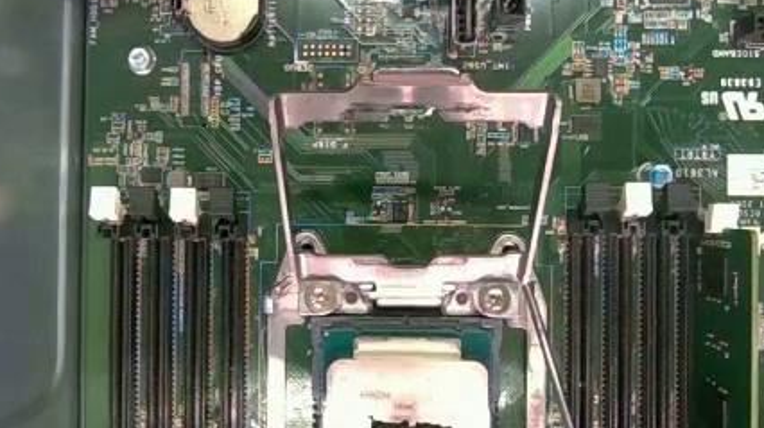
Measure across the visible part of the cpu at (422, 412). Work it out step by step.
Real span ≈ 4.5 cm
Edge pixels: (319, 416), (489, 410)
Span in the image = √((489 - 319)² + (416 - 410)²) = 170 px
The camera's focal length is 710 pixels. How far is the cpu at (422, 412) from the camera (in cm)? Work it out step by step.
Depth = focal length · real span / span in the image = 710 · 4.5 / 170 = 18.8 cm
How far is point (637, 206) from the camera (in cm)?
17.7
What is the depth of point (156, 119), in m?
0.199
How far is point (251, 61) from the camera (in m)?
0.199
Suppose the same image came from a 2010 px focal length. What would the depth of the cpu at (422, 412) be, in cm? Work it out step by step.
Depth = focal length · real span / span in the image = 2010 · 4.5 / 170 = 53.2 cm
